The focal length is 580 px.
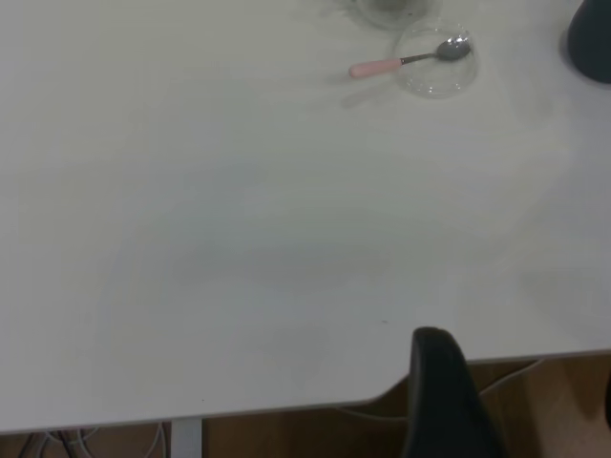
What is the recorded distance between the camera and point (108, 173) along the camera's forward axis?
52.9 centimetres

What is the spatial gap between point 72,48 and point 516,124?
1.444 ft

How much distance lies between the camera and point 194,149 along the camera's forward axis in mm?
541

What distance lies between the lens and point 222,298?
0.483 m

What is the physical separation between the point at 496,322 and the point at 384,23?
32.5 cm

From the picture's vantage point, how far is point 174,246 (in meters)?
0.501

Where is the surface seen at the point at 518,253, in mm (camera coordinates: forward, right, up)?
(505, 177, -15)

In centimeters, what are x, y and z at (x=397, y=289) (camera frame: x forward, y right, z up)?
(48.9, 7.2, -4.5)

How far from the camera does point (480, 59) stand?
1.933 ft

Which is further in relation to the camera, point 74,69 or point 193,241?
point 74,69

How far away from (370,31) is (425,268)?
0.264 meters

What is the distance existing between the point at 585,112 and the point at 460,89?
12.0cm

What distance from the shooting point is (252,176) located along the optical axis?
1.742ft

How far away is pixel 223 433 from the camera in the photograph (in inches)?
45.64

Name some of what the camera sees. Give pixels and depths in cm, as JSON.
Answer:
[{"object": "spoon", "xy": [401, 64], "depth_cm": 57.2}]

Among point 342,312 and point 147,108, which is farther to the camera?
point 147,108

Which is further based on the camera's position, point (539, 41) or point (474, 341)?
point (539, 41)

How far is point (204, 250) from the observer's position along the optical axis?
1.641 ft
